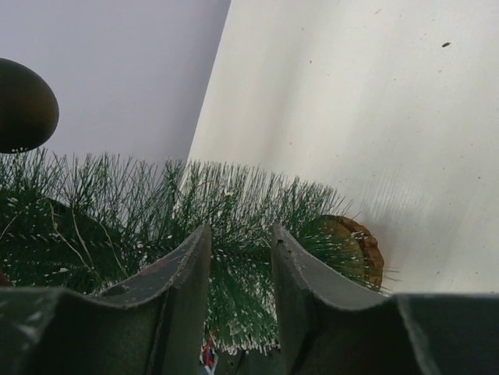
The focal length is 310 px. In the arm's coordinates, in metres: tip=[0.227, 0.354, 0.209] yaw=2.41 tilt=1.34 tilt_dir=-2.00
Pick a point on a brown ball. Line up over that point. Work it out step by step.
Brown ball: at (28, 101)
Going straight down, the gripper lands at: (419, 258)
Gap right in the image ≈ -0.048 m
Gap up in the image ≈ 0.059 m
Image right, in the arm's axes = (cos(yaw), sin(yaw)) = (cos(2.41), sin(2.41)) = (-0.744, 0.668)
Image up, in the arm's axes = (-sin(yaw), cos(yaw)) = (-0.668, -0.744)
Move = gap right × image right + gap up × image up = -0.048 × (-0.744, 0.668) + 0.059 × (-0.668, -0.744) = (-0.004, -0.076) m
Target = tip + move = (0.227, 0.354) + (-0.004, -0.076) = (0.223, 0.278) m
Distance to move = √((-0.004)² + (-0.076)²) = 0.076 m
Lined up before the move (within 0.02 m)? 0.076 ≥ 0.02, so no
